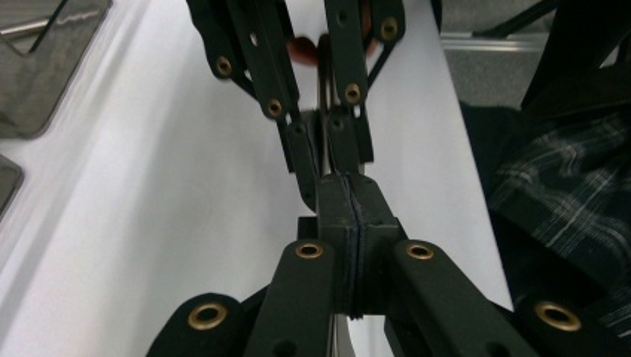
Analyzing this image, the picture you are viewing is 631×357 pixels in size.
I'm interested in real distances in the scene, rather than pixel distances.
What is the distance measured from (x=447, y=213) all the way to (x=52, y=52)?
26.3cm

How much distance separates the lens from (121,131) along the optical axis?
0.667 ft

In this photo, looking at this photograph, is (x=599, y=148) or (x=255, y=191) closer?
(x=255, y=191)

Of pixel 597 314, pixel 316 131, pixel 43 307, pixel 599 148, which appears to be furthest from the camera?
pixel 599 148

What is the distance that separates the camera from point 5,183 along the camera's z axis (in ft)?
0.572

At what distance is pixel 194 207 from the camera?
0.177 m

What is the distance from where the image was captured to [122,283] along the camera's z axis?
0.157 meters

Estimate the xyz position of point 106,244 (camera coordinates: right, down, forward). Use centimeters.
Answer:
(-10.9, 3.5, 16.7)

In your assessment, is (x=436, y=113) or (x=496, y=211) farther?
(x=496, y=211)

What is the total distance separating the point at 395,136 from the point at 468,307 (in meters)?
0.154

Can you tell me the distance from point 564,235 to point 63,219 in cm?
31.1

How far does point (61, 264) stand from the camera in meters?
0.163

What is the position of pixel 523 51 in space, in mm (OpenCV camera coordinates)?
(730, -448, 1126)

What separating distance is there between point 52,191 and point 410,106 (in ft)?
0.721

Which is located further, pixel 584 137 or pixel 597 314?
pixel 584 137

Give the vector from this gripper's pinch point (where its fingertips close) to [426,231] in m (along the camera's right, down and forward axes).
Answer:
(0.048, 0.020, 0.053)

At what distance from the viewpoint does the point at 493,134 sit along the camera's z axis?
0.931ft

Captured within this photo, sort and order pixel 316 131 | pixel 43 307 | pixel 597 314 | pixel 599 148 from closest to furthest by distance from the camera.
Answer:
pixel 316 131 < pixel 43 307 < pixel 597 314 < pixel 599 148

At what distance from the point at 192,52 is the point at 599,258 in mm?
313

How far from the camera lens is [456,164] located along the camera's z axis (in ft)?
0.611

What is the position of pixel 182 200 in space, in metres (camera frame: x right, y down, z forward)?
(-0.074, 0.012, 0.179)

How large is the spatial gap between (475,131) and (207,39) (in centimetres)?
25.1

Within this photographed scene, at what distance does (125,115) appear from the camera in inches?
8.27

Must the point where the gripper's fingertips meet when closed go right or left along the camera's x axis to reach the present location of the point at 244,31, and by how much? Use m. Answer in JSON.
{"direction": "left", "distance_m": 0.030}

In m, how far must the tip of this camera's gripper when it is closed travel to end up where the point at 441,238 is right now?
0.078

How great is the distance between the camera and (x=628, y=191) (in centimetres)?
22.8

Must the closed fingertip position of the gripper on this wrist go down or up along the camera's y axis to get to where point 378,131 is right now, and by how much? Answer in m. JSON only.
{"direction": "up", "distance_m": 0.036}
